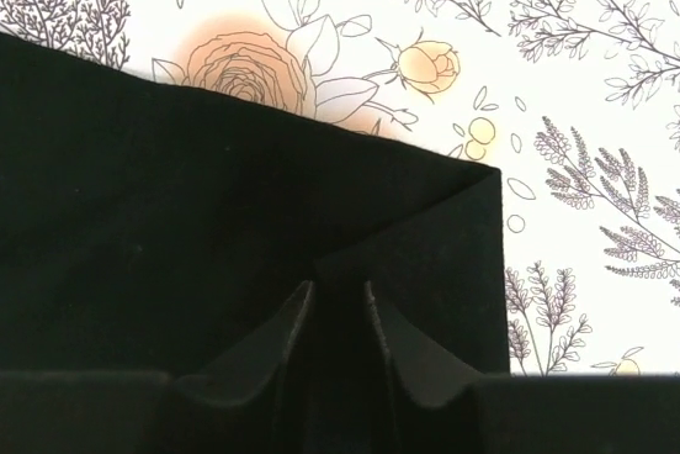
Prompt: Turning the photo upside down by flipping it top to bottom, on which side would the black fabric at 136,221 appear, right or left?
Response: left

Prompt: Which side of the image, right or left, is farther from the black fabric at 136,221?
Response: right

